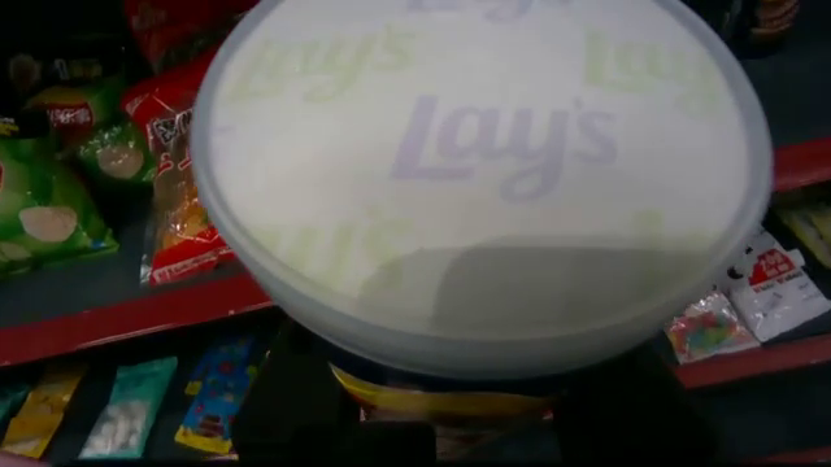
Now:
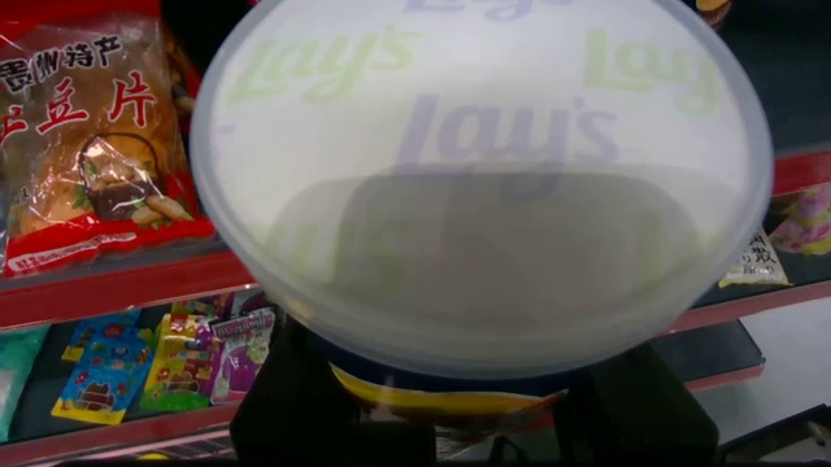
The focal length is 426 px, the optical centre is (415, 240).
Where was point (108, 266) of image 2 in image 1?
[223, 273]
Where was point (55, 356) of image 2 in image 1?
[180, 388]
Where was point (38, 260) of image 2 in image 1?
[173, 271]
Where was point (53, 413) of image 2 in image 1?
[176, 438]
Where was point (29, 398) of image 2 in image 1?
[159, 426]
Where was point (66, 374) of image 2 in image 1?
[188, 404]
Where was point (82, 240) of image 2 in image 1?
[205, 252]
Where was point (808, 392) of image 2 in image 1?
out of view
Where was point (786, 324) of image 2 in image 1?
out of view
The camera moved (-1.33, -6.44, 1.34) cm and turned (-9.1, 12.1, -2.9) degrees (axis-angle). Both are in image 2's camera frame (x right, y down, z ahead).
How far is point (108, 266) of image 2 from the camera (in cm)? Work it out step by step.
Match in image 1: (223, 273)
Lens distortion: small
Corrected for the turn = (223, 273) rotated by (9.1, -12.1, 2.9) degrees = (101, 191)
Parallax in y = 191 - 266 = -75 px
Pixels from centre = 191 - 240 = -49 px
Depth = (focal length × move down - pixels from centre × move ahead) / parallax = (426 × (-6.44) - (-49) × 1.34) / (-75) = (-2743.44 - (-65.66)) / (-75) = -2677.78 / (-75) = 35.7 cm
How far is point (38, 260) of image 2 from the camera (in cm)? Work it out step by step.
Match in image 1: (173, 271)
Lens distortion: small
Corrected for the turn = (173, 271) rotated by (9.1, -12.1, 2.9) degrees = (34, 186)
Parallax in y = 186 - 260 = -74 px
Pixels from centre = 186 - 240 = -54 px
Depth = (focal length × move down - pixels from centre × move ahead) / parallax = (426 × (-6.44) - (-54) × 1.34) / (-74) = (-2743.44 - (-72.36)) / (-74) = -2671.08 / (-74) = 36.1 cm
